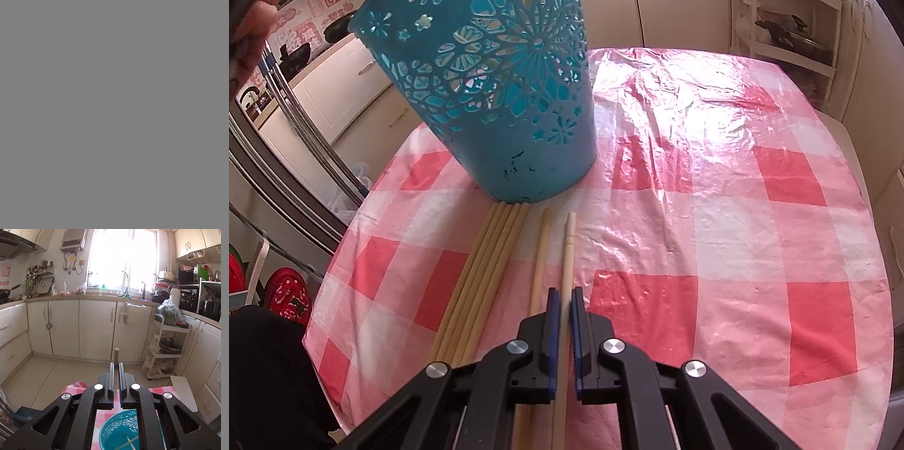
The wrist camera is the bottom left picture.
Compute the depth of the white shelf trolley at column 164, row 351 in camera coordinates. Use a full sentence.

The white shelf trolley at column 164, row 351 lies at roughly 90.3 cm from the camera.

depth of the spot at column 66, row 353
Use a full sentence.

From where the picture was taken, the spot at column 66, row 353 is about 117.6 cm away.

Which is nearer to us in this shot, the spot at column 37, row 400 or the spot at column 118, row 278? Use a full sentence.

Between the spot at column 37, row 400 and the spot at column 118, row 278, the one closer to the camera is the spot at column 37, row 400.

